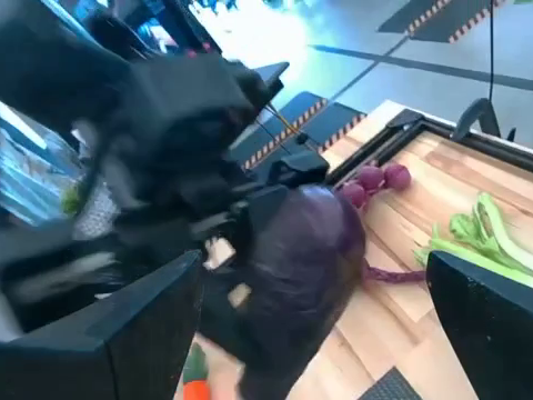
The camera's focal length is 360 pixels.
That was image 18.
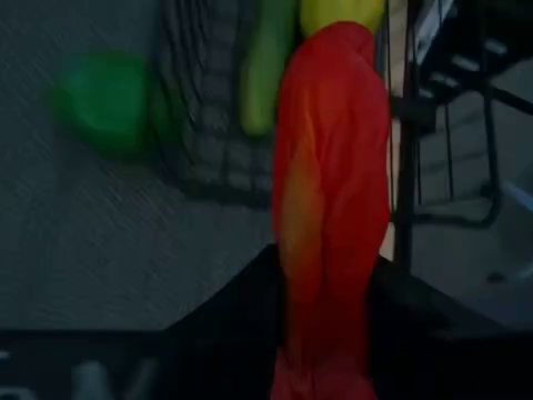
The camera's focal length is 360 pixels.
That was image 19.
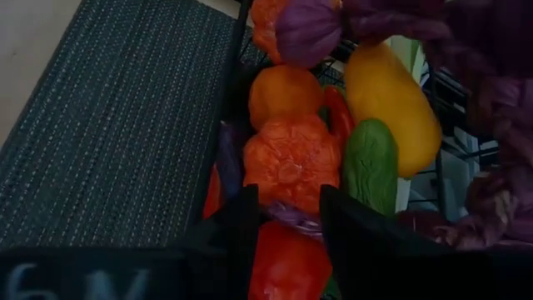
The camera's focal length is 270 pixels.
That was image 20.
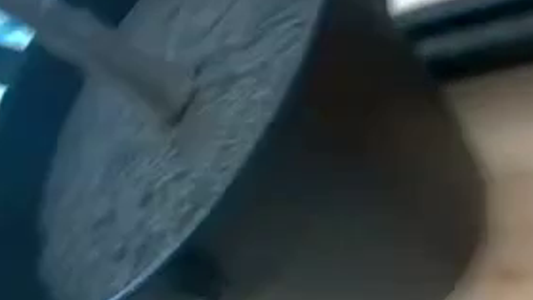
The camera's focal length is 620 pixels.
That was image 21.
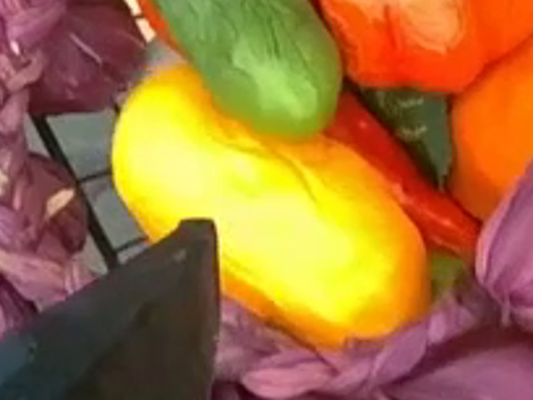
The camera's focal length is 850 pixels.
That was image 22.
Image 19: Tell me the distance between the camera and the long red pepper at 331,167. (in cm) The scene depth at the long red pepper at 331,167 is 8.2 cm.
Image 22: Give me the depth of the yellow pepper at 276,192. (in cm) The yellow pepper at 276,192 is at a depth of 22.5 cm.
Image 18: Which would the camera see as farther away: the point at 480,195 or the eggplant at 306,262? Measured from the camera, the farther of the point at 480,195 and the eggplant at 306,262 is the point at 480,195.
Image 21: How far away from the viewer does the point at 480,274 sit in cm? The scene depth at the point at 480,274 is 18.4 cm.
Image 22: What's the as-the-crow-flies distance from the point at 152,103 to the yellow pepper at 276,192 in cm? A string stretched from the point at 152,103 to the yellow pepper at 276,192 would measure 4.4 cm.
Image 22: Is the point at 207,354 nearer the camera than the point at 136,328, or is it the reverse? Checking the point at 207,354 against the point at 136,328, the one with less depth is the point at 136,328.
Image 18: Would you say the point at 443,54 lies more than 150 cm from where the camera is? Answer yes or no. yes
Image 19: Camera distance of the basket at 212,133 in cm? Measured from the camera, the basket at 212,133 is 31.0 cm away.
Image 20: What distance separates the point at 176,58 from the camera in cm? In camera coordinates, the point at 176,58 has a depth of 29.6 cm.
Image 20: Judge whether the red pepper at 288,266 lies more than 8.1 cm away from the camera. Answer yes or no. yes
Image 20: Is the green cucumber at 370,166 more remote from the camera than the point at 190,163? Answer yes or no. no
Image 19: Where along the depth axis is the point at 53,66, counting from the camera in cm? The point at 53,66 is at a depth of 28.5 cm.
